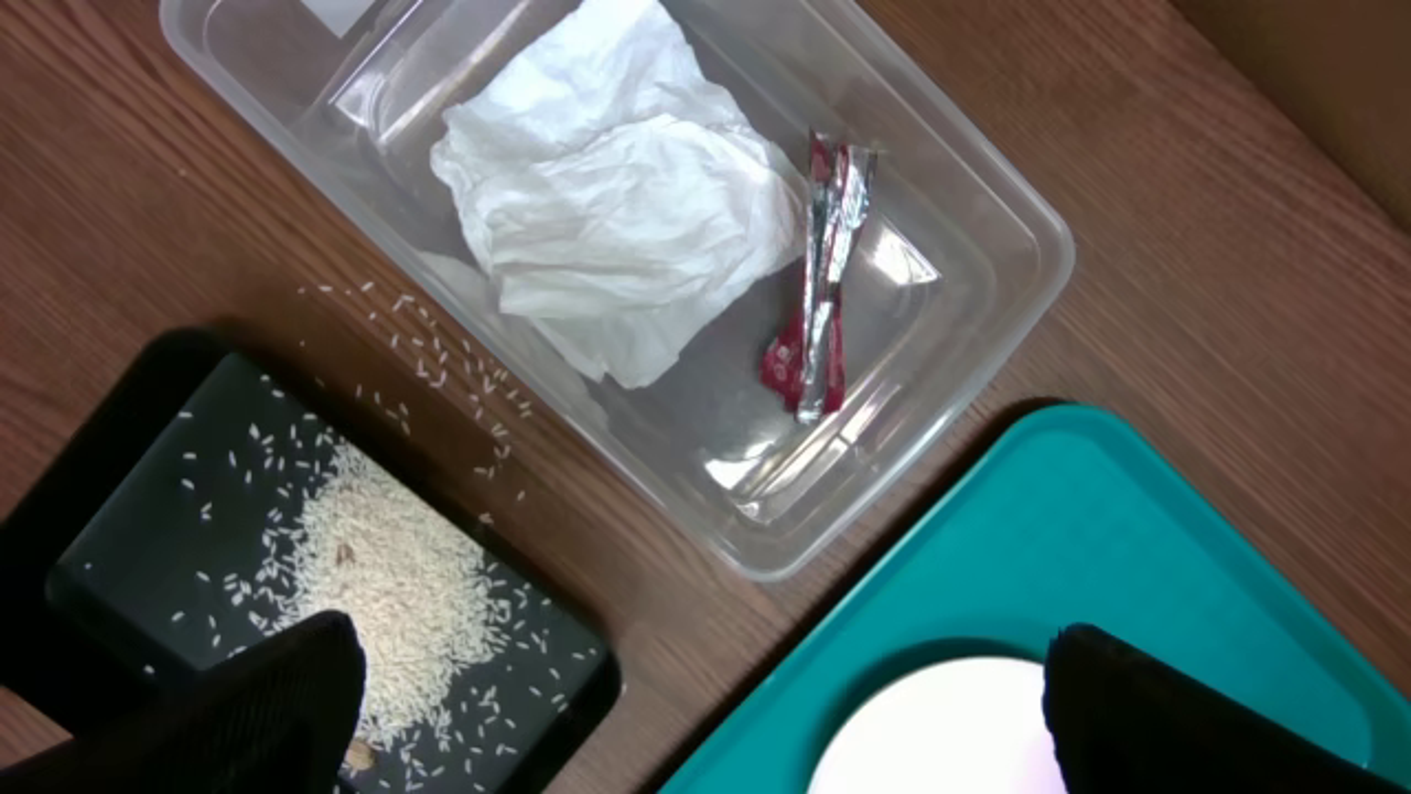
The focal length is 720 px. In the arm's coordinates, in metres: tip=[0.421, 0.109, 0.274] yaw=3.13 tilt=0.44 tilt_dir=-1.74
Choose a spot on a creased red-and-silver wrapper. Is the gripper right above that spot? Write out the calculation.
Creased red-and-silver wrapper: pixel (801, 371)
Where the gripper would land: (669, 452)
Gap right in the image ≈ 0.060 m
Gap up in the image ≈ 0.041 m
Image right, in the arm's axes = (cos(yaw), sin(yaw)) = (cos(3.13), sin(3.13)) = (-1.000, 0.012)
Image up, in the arm's axes = (-sin(yaw), cos(yaw)) = (-0.012, -1.000)
Move = gap right × image right + gap up × image up = 0.060 × (-1.000, 0.012) + 0.041 × (-0.012, -1.000) = (-0.060, -0.040) m
Target = tip + move = (0.421, 0.109) + (-0.060, -0.040) = (0.361, 0.069) m
Length of the move = √((-0.060)² + (-0.040)²) = 0.072 m
Lined up (within 0.02 m)? 0.072 ≥ 0.02, so no
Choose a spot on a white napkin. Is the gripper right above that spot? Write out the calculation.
White napkin: pixel (629, 199)
Where the gripper would land: (669, 452)
Gap right in the image ≈ -0.020 m
Gap up in the image ≈ 0.119 m
Image right, in the arm's axes = (cos(yaw), sin(yaw)) = (cos(3.13), sin(3.13)) = (-1.000, 0.012)
Image up, in the arm's axes = (-sin(yaw), cos(yaw)) = (-0.012, -1.000)
Move = gap right × image right + gap up × image up = -0.020 × (-1.000, 0.012) + 0.119 × (-0.012, -1.000) = (0.019, -0.119) m
Target = tip + move = (0.421, 0.109) + (0.019, -0.119) = (0.440, -0.010) m
Length of the move = √(0.019² + (-0.119)²) = 0.121 m
Lined up (within 0.02 m)? 0.121 ≥ 0.02, so no
